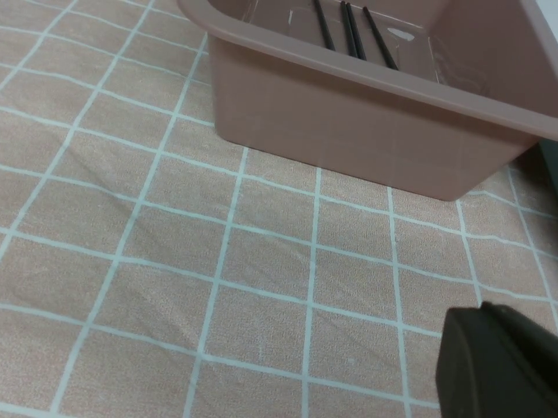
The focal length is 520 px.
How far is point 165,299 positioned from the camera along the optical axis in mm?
239

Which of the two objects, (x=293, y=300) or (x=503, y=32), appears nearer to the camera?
(x=293, y=300)

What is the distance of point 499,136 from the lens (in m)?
0.27

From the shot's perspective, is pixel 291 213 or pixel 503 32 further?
pixel 503 32

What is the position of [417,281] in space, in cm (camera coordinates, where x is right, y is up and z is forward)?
(7.7, -4.0, 29.3)

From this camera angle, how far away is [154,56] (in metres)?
0.36

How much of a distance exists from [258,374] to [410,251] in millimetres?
125

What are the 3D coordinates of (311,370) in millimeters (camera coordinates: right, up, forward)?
(15, -73, 237)

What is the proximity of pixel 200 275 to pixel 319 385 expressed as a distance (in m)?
0.08

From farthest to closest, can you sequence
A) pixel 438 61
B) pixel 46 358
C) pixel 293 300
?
pixel 438 61, pixel 293 300, pixel 46 358

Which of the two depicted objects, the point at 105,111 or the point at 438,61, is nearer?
the point at 105,111

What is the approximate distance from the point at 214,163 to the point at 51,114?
0.09 meters

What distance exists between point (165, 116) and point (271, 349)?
162 mm

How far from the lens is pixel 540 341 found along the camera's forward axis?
10.2cm

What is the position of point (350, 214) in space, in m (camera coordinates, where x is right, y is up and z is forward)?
(0.042, -0.003, 0.313)

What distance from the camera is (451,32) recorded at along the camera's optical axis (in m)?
0.46

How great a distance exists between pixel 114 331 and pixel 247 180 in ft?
0.40

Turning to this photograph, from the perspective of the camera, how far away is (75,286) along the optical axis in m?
0.23

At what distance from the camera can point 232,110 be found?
11.62 inches

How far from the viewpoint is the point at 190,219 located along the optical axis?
10.84 inches

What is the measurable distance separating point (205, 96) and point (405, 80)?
149 millimetres

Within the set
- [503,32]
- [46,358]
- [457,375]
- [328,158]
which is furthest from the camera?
[503,32]

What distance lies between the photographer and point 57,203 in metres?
0.26
